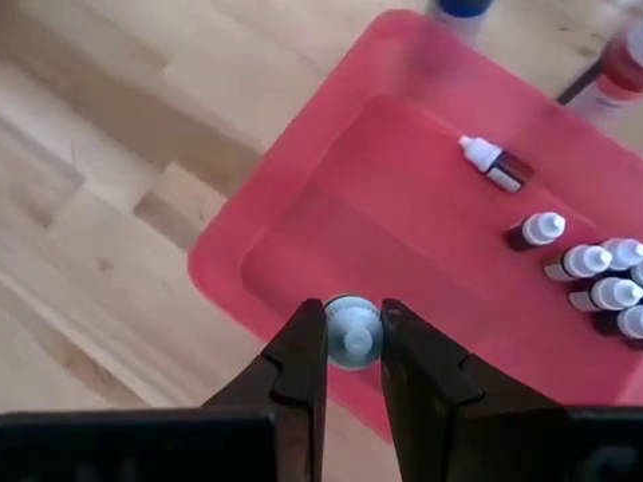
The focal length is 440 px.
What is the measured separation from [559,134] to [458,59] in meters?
0.069

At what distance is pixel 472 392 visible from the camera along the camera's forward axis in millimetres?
62

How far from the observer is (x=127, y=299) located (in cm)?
27.8

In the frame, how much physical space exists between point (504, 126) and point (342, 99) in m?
0.100

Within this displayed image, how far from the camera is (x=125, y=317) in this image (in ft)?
0.907

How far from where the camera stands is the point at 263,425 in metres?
0.035

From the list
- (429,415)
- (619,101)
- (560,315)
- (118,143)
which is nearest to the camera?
(429,415)

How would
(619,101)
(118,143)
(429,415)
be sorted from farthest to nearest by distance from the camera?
(118,143)
(619,101)
(429,415)

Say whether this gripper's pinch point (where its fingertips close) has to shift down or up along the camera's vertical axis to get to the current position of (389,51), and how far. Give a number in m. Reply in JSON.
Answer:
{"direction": "up", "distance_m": 0.133}

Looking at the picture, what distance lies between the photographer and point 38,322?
10.91 inches

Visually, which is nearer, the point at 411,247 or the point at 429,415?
the point at 429,415

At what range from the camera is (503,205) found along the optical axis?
0.283 metres

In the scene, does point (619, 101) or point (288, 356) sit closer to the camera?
point (288, 356)

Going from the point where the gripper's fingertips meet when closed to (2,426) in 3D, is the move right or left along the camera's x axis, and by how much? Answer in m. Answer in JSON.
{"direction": "left", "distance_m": 0.035}

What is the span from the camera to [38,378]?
0.890 feet

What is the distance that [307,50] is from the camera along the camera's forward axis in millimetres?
304

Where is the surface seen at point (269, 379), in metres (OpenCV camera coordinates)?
(-0.008, 0.021, 0.066)

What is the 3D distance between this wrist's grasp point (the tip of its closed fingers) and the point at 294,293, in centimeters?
16.9

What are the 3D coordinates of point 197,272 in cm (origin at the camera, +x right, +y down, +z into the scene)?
(-6.2, 1.6, 21.7)

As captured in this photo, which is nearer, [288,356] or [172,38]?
[288,356]

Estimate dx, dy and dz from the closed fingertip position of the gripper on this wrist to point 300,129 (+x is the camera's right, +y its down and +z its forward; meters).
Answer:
(-0.020, -0.079, 0.123)

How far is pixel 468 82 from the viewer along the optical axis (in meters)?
0.250

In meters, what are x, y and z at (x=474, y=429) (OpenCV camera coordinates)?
(0.019, 0.023, 0.054)

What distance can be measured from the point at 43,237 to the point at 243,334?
150 millimetres

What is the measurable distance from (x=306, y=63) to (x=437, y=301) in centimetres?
18.4

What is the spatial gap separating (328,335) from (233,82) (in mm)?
249

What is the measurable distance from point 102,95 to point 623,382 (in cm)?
39.0
